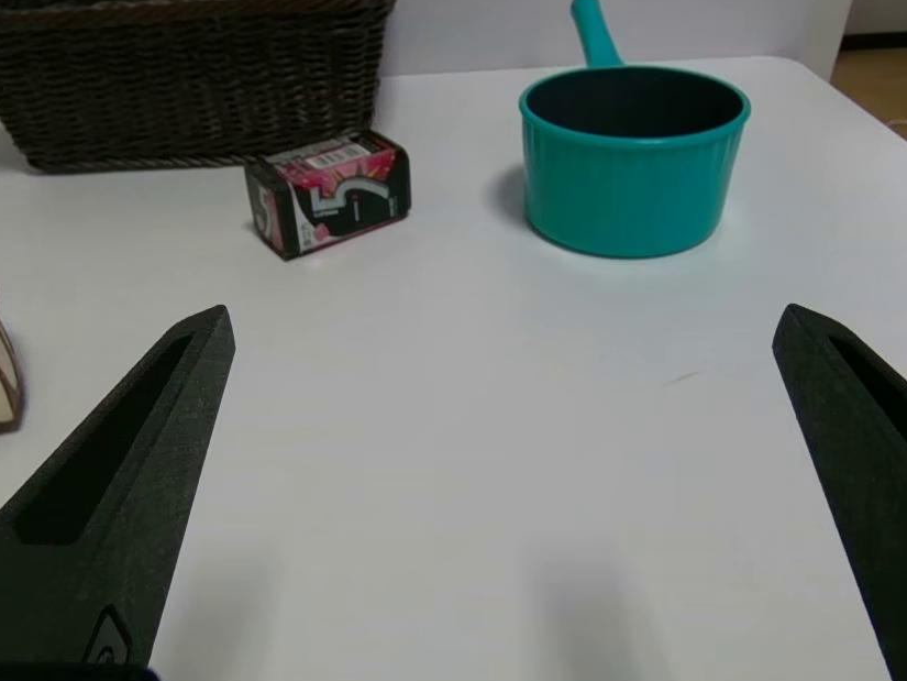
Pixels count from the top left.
Could you tell me the width of the black-and-pink cube box at pixel (329, 190)? (in mm) No need to be exact.
About 50 millimetres
From end to end, how long is the black-and-pink cube box at pixel (329, 190)? (in mm) No need to be exact.
About 84 millimetres
Please estimate how far the saucepan at pixel (641, 154) lies from the black-and-pink cube box at pixel (329, 190). (in mm) No need to be exact.
About 151 millimetres
Seen from the camera, which is farther off, the basket at pixel (197, 61) or the black-and-pink cube box at pixel (329, 190)?
The basket
